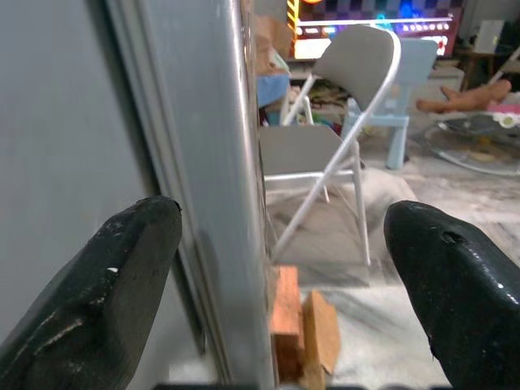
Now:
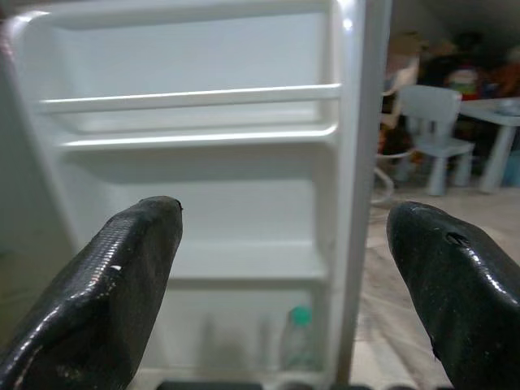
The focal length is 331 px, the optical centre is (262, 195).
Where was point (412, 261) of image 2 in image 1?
on the gripper
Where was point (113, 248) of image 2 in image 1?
on the gripper
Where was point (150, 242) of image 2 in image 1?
on the gripper
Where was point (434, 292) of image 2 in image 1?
on the gripper
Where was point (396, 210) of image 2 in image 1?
on the gripper
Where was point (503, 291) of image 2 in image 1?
on the gripper
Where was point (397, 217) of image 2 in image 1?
on the gripper
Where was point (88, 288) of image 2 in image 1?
on the gripper
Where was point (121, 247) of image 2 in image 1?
on the gripper
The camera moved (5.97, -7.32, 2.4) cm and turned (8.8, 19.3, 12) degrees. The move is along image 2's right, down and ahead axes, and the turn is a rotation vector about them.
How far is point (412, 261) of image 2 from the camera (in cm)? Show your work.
Same point in image 1: it moves with the camera, so can't triangulate
Depth by eye ≈ 8.5 cm
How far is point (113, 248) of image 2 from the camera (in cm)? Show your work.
Same point in image 1: it moves with the camera, so can't triangulate
Depth by eye ≈ 6.8 cm
